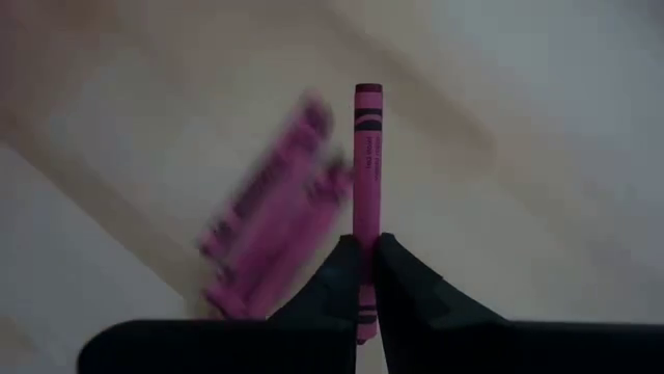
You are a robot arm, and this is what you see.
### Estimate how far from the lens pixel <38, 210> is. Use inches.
About 5.3 inches.

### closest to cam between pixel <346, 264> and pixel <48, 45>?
Pixel <346, 264>.

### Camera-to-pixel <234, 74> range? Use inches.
About 5.9 inches.

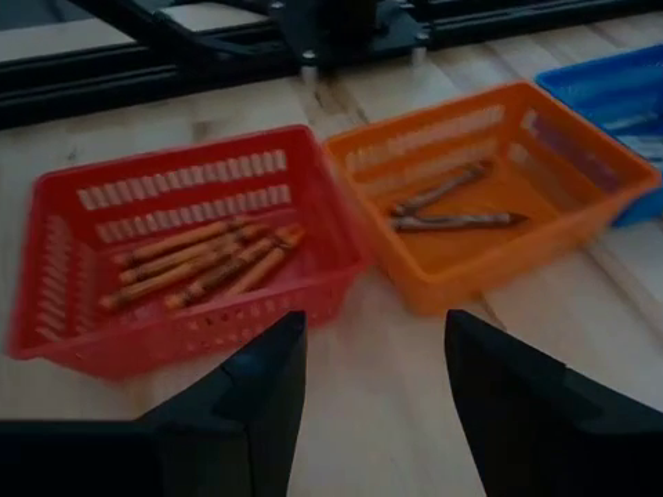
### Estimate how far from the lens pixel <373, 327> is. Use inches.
About 9.6 inches.

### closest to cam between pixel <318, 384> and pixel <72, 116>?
Pixel <318, 384>.

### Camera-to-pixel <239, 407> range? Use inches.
About 2.4 inches.

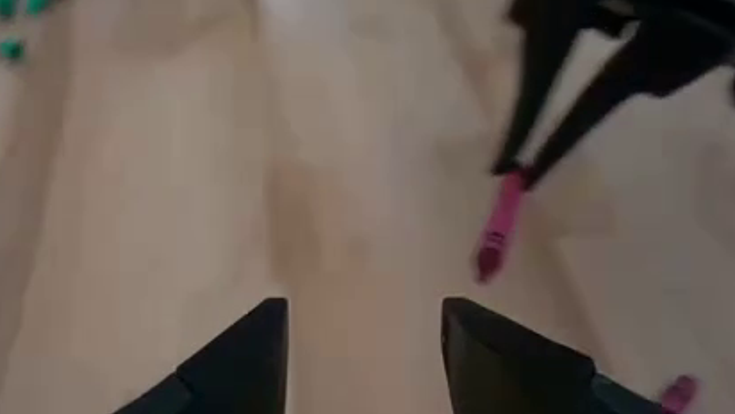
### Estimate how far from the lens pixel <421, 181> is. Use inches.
About 12.5 inches.

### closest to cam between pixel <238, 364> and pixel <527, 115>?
Pixel <238, 364>.

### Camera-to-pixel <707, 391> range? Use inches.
About 10.1 inches.

